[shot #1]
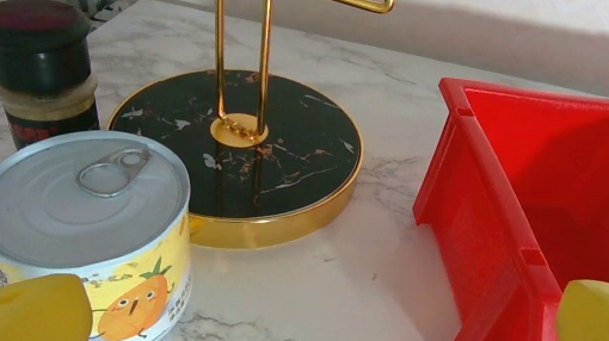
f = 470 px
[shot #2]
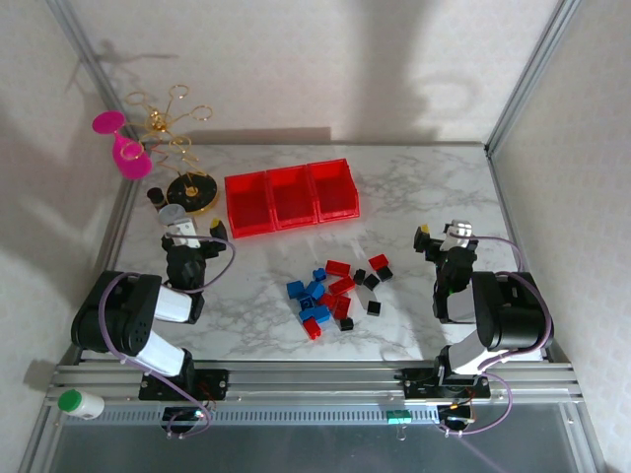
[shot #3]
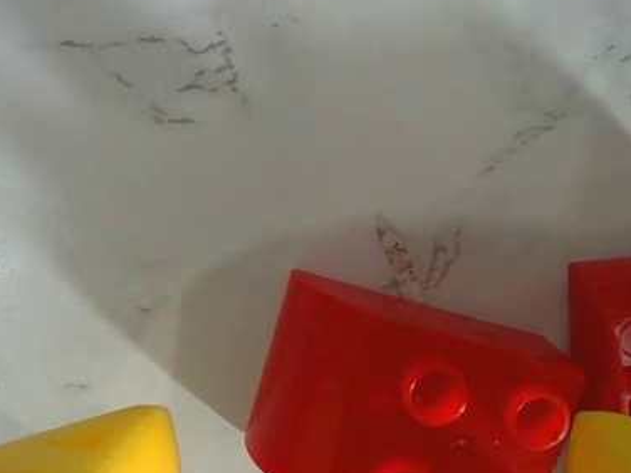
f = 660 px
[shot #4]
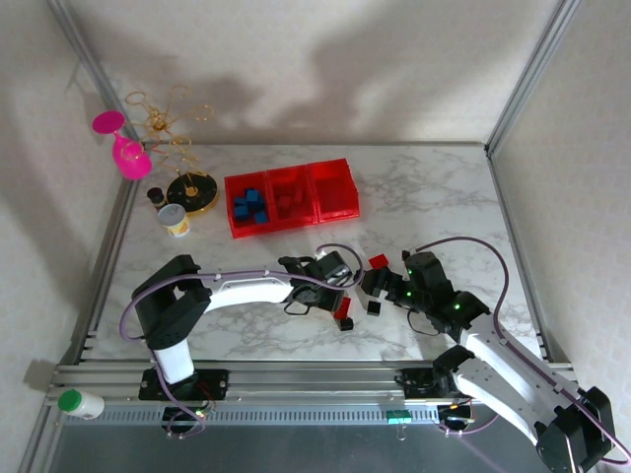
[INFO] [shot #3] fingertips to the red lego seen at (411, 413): 7 mm.
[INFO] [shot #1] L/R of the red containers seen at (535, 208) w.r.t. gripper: Right.
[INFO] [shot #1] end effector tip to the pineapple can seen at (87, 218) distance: 109 mm.
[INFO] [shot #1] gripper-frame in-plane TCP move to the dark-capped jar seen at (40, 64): Left 114 mm, then up 14 mm.
